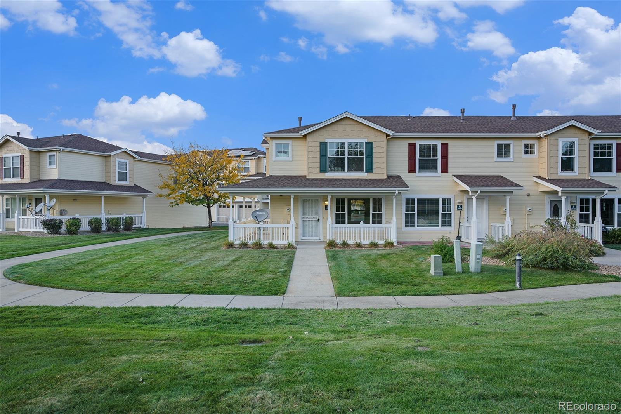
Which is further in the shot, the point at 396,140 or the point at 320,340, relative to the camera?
the point at 396,140

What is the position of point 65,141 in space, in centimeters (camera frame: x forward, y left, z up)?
(2536, 1697, 452)

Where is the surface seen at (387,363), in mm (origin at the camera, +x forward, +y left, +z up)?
(4172, -872, -1781)

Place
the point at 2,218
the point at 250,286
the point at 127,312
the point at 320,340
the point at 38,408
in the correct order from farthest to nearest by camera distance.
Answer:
the point at 2,218
the point at 250,286
the point at 127,312
the point at 320,340
the point at 38,408

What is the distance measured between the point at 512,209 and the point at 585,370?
52.3ft

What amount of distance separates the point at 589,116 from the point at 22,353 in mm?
26328

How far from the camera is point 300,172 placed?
1872 centimetres

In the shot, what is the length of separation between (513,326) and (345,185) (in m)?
11.4

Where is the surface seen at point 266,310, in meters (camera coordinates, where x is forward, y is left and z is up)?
(7.06, 0.84, -2.00)

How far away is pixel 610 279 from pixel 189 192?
26.0 m

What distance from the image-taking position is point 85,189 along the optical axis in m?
23.5

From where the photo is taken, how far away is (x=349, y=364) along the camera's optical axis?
4195 mm

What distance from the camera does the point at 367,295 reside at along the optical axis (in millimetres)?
8359

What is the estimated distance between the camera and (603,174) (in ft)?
60.0

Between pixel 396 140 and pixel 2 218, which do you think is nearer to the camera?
pixel 396 140

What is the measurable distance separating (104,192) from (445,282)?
2304 centimetres

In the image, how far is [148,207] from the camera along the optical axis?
30.4m

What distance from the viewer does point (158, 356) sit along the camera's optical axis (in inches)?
175

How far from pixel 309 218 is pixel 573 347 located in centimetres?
1391

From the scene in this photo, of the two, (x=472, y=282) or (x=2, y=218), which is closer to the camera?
(x=472, y=282)

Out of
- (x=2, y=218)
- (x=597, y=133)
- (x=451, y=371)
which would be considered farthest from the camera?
(x=2, y=218)

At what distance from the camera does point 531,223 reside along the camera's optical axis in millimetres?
18234

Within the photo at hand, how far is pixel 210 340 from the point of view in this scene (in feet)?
17.0
